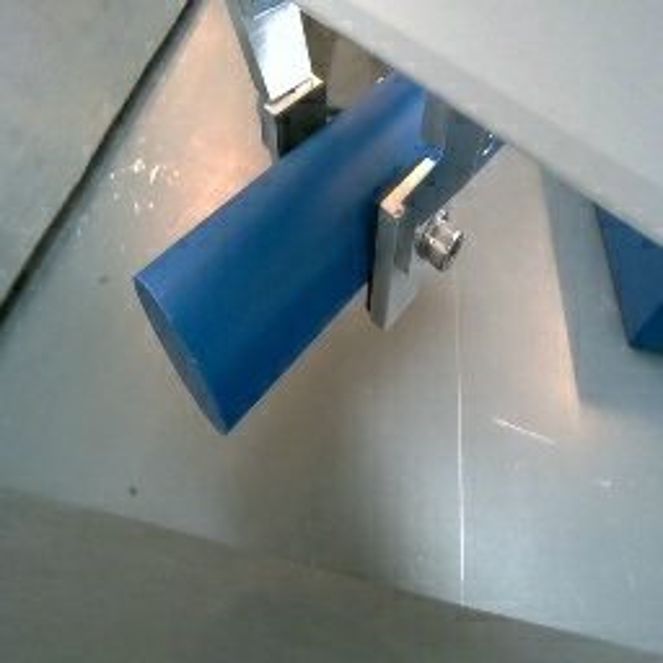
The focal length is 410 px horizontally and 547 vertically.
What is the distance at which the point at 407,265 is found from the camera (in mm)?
127

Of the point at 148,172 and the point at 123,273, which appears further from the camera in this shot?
the point at 148,172

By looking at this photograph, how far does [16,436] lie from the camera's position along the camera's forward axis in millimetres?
194

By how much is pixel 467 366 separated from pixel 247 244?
14.3 centimetres

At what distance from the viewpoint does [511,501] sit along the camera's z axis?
18.2 cm

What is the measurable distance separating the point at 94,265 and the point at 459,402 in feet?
0.721

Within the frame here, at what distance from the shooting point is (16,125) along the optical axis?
0.247m

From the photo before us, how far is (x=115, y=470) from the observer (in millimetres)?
187

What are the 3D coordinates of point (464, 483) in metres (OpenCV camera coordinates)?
(0.065, 0.053, 0.186)

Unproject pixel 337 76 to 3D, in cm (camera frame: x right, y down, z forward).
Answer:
(1.1, -15.6, 32.8)

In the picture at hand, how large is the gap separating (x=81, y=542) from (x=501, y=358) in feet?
0.670

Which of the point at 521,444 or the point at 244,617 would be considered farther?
the point at 521,444

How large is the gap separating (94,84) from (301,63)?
224 mm

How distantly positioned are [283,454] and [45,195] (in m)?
0.196

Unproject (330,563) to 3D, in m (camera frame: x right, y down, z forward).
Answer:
(0.003, 0.073, 0.170)

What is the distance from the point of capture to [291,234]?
0.120 metres

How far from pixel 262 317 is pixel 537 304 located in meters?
0.185

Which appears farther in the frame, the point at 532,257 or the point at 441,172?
the point at 532,257

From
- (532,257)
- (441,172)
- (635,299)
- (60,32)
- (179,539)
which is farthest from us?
(60,32)

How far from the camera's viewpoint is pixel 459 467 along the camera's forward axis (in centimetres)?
18.9

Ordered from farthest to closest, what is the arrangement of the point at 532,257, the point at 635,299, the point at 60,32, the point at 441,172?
the point at 60,32 → the point at 532,257 → the point at 635,299 → the point at 441,172

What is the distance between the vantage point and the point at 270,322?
0.116 meters

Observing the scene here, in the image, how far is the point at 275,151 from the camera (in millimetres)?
148
